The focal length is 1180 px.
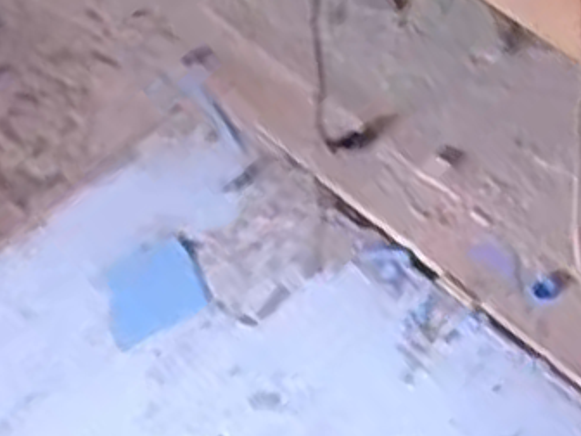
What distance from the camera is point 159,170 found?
1729 mm

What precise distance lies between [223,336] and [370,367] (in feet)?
0.651

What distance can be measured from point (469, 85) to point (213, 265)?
0.442 metres

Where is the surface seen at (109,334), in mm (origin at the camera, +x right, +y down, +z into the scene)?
(-228, 149, 1605)

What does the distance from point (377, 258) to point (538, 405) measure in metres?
0.301

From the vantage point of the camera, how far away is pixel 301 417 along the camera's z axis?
151.7cm

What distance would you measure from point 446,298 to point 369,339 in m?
0.114

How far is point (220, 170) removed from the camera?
1712mm

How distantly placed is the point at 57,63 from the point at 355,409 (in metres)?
0.725

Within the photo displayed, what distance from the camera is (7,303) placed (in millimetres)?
1650

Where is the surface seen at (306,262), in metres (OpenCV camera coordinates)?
(0.024, 0.059, 1.621)

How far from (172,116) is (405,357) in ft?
1.691

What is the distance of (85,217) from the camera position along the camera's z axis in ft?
5.605

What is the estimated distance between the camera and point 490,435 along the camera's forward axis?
1.453 m

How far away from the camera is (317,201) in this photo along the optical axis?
5.438ft

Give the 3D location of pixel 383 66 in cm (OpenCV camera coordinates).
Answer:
(13.5, -22.2, 173.2)

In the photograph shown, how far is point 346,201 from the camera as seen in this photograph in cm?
164.8

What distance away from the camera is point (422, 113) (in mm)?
1689
